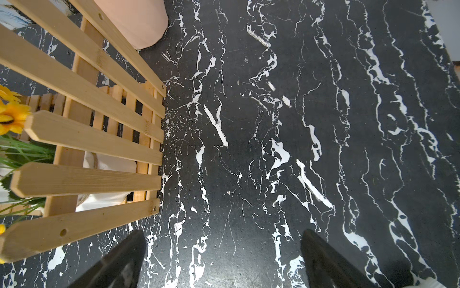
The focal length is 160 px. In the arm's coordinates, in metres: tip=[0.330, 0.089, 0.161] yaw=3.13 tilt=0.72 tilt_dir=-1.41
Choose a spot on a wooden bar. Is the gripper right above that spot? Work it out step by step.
Wooden bar: at (45, 238)
Going straight down, the gripper lands at: (239, 208)
Offset right in the image ≈ -0.131 m
Offset up in the image ≈ -0.008 m
Image right, in the arm's axes = (cos(yaw), sin(yaw)) = (cos(3.13), sin(3.13)) = (-1.000, 0.012)
Image up, in the arm's axes = (-sin(yaw), cos(yaw)) = (-0.012, -1.000)
Move = offset right × image right + offset up × image up = -0.131 × (-1.000, 0.012) + (-0.008) × (-0.012, -1.000) = (0.131, 0.006) m
Target = tip + move = (0.330, 0.089) + (0.131, 0.006) = (0.461, 0.095) m
Length of the move = √(0.131² + 0.006²) = 0.131 m
Lined up (within 0.02 m)? 0.131 ≥ 0.02, so no
